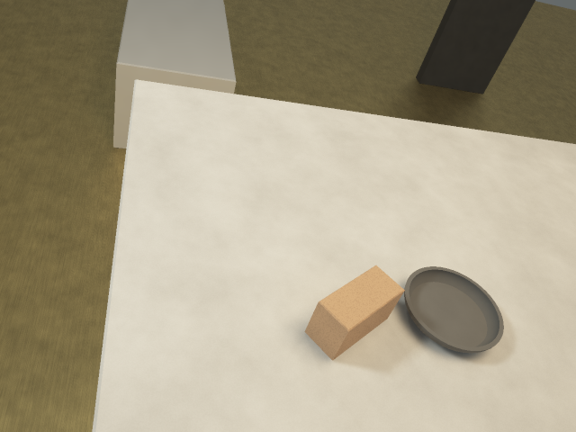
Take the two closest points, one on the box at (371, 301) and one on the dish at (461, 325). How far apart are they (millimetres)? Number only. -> 14
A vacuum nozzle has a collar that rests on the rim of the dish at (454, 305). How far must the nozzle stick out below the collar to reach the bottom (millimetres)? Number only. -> 10
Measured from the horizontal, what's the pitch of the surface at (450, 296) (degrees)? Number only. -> 0
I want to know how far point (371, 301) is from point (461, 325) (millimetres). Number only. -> 100
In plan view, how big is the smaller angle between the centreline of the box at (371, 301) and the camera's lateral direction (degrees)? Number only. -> 43
